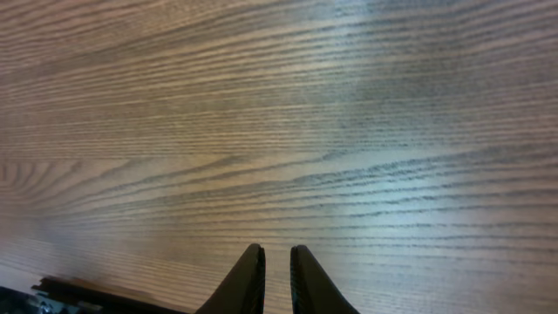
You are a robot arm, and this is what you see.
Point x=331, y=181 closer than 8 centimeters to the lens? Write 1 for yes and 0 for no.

0

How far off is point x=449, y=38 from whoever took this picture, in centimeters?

~13.2 centimeters

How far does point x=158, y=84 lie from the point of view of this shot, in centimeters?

~20.3 centimeters

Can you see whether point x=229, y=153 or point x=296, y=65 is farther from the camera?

point x=229, y=153

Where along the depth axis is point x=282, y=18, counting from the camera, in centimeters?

~15.4 centimeters

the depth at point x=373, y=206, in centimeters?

~18.5 centimeters

